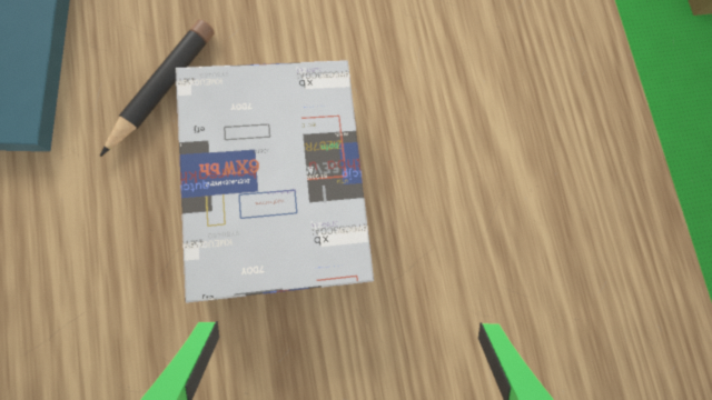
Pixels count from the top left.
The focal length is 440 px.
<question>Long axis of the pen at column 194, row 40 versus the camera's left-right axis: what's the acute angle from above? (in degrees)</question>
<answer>58</answer>
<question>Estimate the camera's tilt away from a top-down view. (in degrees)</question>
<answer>13</answer>
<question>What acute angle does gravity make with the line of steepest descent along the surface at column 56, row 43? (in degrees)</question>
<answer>1</answer>
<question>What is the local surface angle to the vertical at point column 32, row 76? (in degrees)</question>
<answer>90</answer>
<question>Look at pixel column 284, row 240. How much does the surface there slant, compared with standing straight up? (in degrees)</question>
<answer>90</answer>
